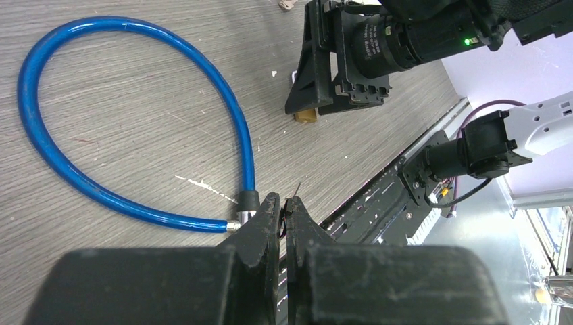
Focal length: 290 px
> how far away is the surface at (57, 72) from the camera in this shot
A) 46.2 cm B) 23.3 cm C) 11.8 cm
B) 23.3 cm
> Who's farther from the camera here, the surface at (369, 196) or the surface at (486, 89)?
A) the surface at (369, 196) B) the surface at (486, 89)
B) the surface at (486, 89)
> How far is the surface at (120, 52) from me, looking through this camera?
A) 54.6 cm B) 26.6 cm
B) 26.6 cm
